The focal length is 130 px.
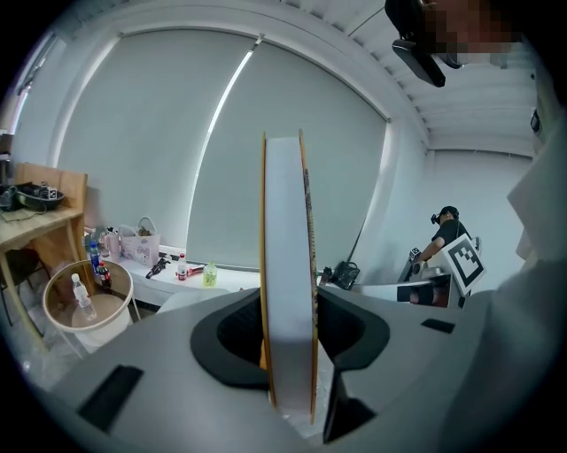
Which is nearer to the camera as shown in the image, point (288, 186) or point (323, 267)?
point (288, 186)

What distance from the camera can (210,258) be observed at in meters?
1.007

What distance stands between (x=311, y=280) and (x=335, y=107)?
5.498 feet

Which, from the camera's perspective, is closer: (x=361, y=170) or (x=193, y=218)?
(x=193, y=218)

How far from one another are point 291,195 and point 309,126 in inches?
51.07

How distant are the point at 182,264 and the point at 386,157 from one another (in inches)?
95.96

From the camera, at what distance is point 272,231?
0.096 m

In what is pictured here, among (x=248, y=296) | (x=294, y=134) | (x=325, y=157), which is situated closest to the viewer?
(x=248, y=296)

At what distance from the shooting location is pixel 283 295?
8.7cm

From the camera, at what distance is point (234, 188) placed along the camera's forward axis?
37.69 inches

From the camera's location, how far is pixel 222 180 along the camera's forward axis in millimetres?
912

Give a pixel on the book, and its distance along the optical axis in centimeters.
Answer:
(288,257), 9.3 centimeters

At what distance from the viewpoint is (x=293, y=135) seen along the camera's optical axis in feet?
3.340

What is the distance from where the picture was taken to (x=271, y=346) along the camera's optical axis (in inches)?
3.14

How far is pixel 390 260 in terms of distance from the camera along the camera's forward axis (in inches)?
53.54

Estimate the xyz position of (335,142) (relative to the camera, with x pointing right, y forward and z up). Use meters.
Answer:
(0.504, 1.173, 0.827)

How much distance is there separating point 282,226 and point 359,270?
69.38 inches

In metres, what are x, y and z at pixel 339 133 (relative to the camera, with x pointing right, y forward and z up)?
(0.564, 1.167, 0.942)
